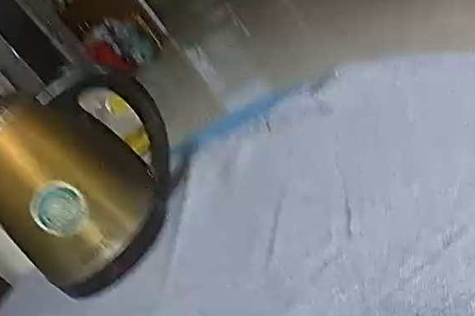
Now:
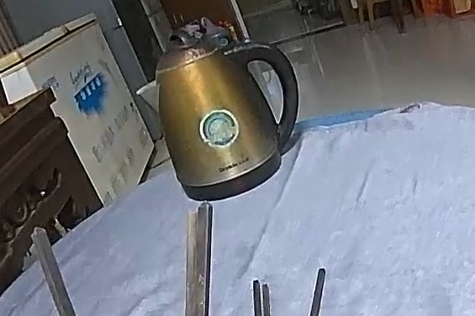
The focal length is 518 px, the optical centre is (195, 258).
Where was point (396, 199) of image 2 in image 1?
[324, 253]
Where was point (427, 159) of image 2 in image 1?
[360, 162]
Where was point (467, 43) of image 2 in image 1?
out of view
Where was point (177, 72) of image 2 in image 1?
out of view
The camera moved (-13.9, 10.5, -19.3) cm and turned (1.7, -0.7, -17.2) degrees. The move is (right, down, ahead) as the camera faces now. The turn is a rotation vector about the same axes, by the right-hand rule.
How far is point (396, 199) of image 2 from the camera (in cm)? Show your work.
Same point in image 1: (324, 253)
Lens distortion: too large to triangulate
Depth by eye ~ 56.7 cm
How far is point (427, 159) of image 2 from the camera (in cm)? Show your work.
Same point in image 1: (360, 162)
Lens distortion: too large to triangulate
Depth by eye ~ 61.3 cm
